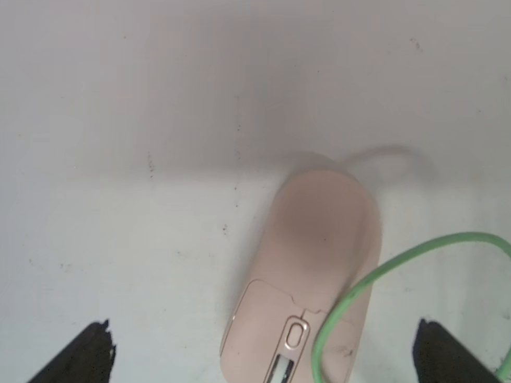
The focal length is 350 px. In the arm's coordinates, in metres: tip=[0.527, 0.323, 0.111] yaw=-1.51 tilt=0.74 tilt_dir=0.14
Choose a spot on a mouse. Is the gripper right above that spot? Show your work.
Mouse: pixel (289, 273)
Going straight down, the gripper lands at: (277, 301)
Error right in the picture ≈ 0.006 m
Error up in the picture ≈ 0.012 m
Picture right, in the arm's axes = (cos(yaw), sin(yaw)) = (cos(-1.51), sin(-1.51)) = (0.061, -0.998)
Picture up, in the arm's axes = (-sin(yaw), cos(yaw)) = (0.998, 0.061)
Move = error right * picture right + error up * picture up = 0.006 * (0.061, -0.998) + 0.012 * (0.998, 0.061) = (0.012, -0.005) m
Target = tip + move = (0.527, 0.323) + (0.012, -0.005) = (0.539, 0.318) m
Distance to move = sqrt(0.012^2 + (-0.005)^2) = 0.013 m
Lined up (within 0.02 m)? 0.013 < 0.02, so yes
